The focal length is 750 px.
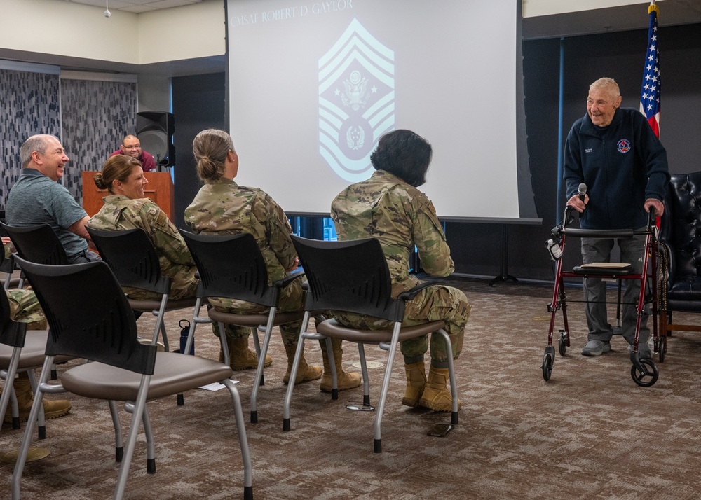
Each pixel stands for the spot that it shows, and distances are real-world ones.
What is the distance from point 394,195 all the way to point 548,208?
5078 millimetres

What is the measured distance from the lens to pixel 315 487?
250 centimetres

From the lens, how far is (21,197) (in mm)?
4160

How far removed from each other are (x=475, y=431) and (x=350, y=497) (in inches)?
32.8

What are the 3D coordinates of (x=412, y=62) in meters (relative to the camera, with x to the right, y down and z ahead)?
(0.58, -1.74, 6.99)

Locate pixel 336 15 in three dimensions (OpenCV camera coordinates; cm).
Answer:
(-14, -233, 746)

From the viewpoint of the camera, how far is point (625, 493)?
2.41 metres

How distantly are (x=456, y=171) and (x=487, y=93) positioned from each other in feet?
2.46

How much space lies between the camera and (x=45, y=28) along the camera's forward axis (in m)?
8.62

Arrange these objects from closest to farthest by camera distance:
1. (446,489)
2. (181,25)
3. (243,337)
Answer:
(446,489) < (243,337) < (181,25)

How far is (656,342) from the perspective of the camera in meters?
4.30

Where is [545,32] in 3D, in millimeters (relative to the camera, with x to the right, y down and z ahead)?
(1861, -2083, 7215)

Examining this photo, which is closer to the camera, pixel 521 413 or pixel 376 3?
pixel 521 413

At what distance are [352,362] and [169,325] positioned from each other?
5.94 feet

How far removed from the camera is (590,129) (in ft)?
14.4

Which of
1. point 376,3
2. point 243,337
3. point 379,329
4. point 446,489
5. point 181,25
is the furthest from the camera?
point 181,25

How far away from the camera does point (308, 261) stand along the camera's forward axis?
3.01 m

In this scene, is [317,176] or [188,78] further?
[188,78]

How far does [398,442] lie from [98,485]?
111cm

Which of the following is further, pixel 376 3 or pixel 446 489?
pixel 376 3

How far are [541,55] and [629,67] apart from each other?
2.90 ft

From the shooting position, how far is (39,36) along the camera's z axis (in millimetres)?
8570

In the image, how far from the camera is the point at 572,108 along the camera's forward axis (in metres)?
7.49
